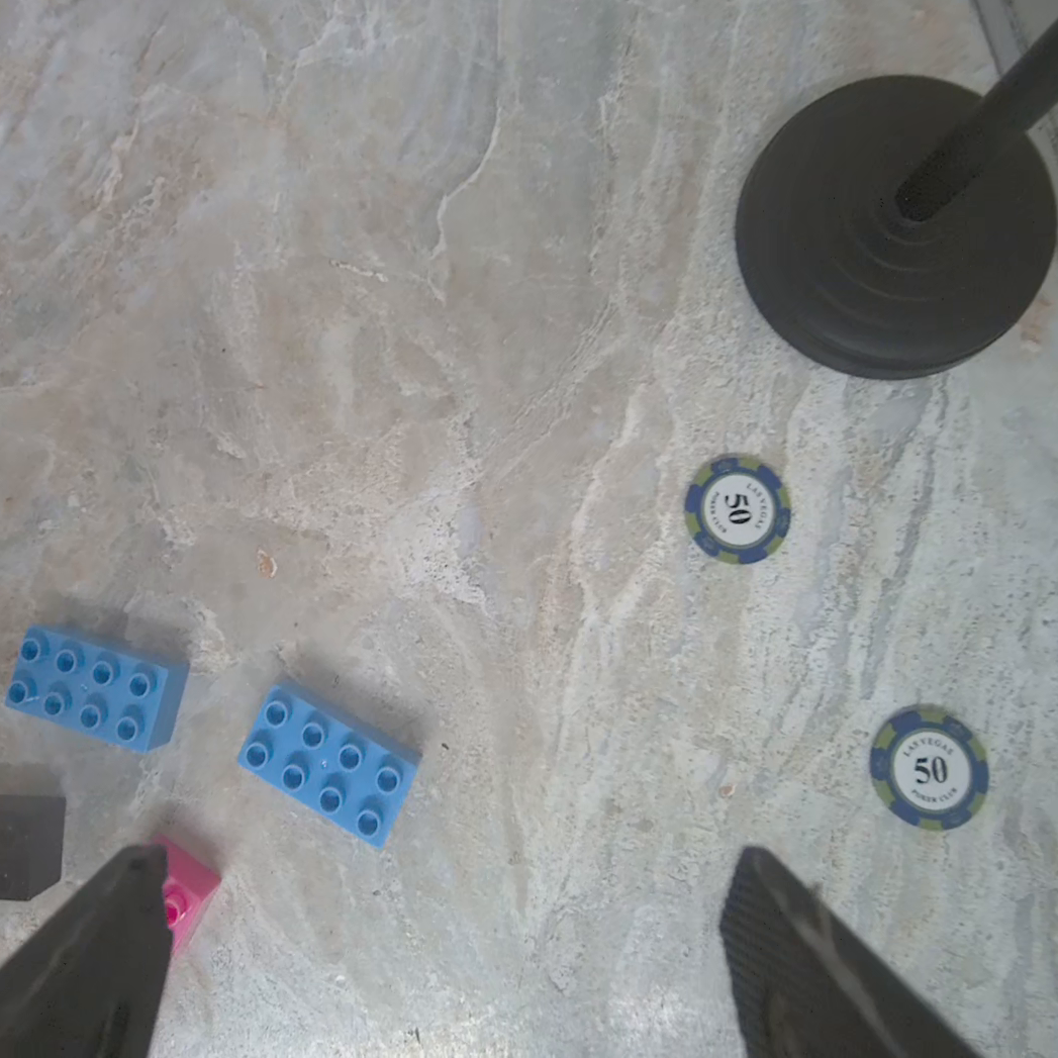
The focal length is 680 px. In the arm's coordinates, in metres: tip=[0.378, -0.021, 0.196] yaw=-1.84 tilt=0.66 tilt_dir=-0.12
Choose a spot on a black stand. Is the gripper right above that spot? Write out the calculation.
Black stand: at (893, 222)
Going straight down, the gripper lands at: (492, 715)
Error right in the picture ~ 0.156 m
Error up in the picture ~ 0.176 m
Picture right, in the arm's axes = (cos(yaw), sin(yaw)) = (cos(-1.84), sin(-1.84)) = (-0.266, -0.964)
Picture up, in the arm's axes = (-sin(yaw), cos(yaw)) = (0.964, -0.266)
Move = error right * picture right + error up * picture up = 0.156 * (-0.266, -0.964) + 0.176 * (0.964, -0.266) = (0.128, -0.197) m
Goal = tip + move = (0.378, -0.021) + (0.128, -0.197) = (0.506, -0.218) m
Length of the move = sqrt(0.128**2 + (-0.197)**2) = 0.235 m
Lined up (within 0.02 m)? 0.235 >= 0.02, so no
